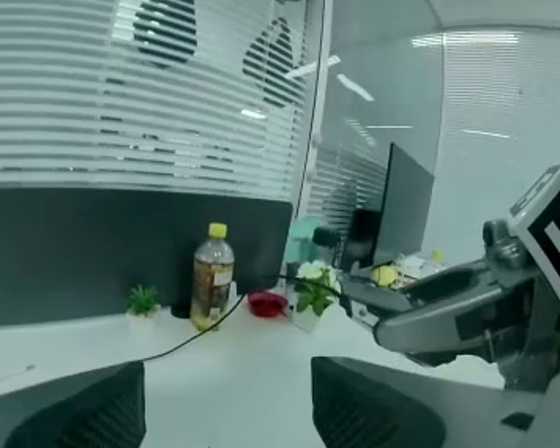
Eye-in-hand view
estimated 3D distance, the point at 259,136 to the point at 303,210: 23.1 cm
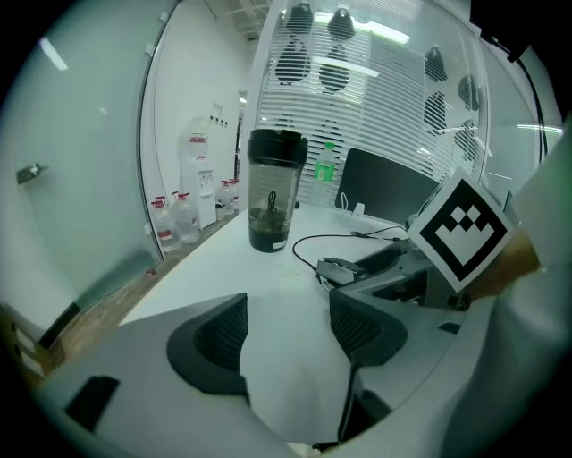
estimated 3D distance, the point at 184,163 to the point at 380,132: 167.2 cm
